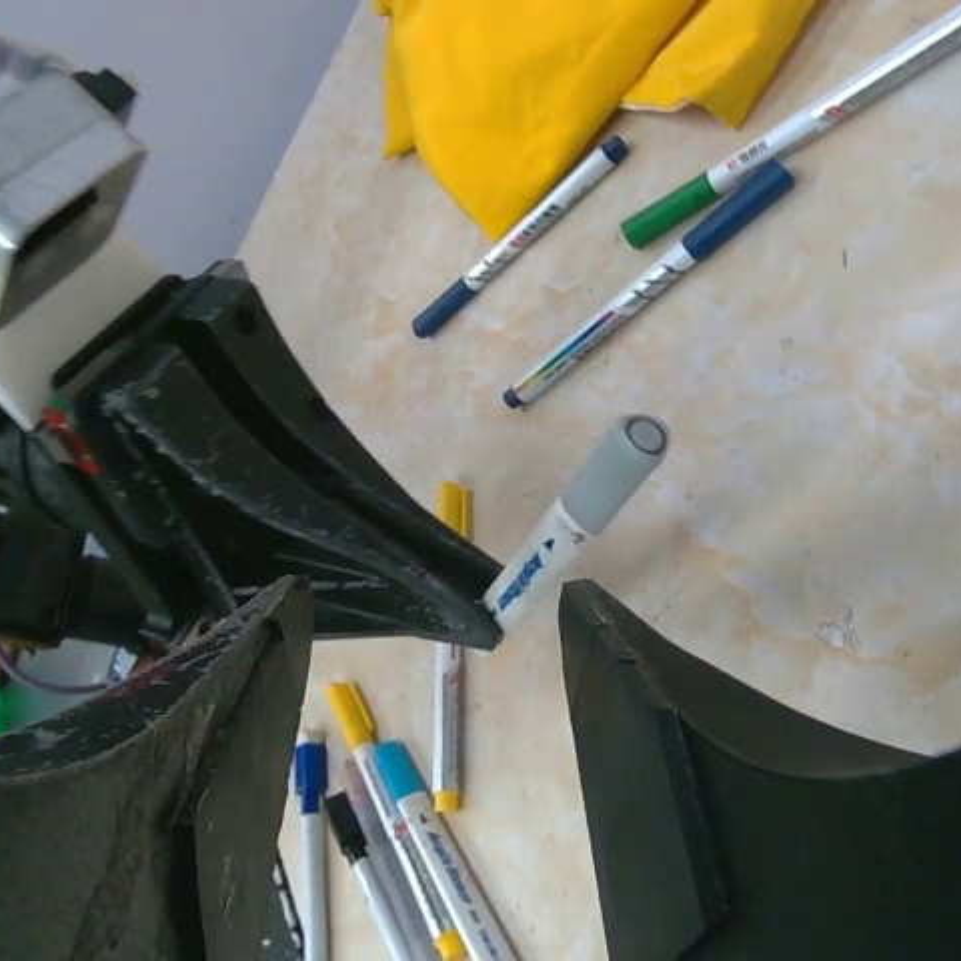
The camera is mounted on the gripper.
If the gripper moves 10 cm in the direction it points, is it still short of the blue-capped pen at (593, 169), or not?
Options: Yes | No
Yes
How far is the white pen at (479, 925) displaced sideways from the gripper fingers, in cm?
1.1 cm to the right.
Give me the range from the camera to the white pen at (479, 925).
Options: 27.4 cm | 55.4 cm | 39.0 cm
27.4 cm
Could you work out how far sideways the hand must move to line up with the blue-capped pen at (593, 169)?
Options: 6.5 cm to the right | 6.5 cm to the left
6.5 cm to the right
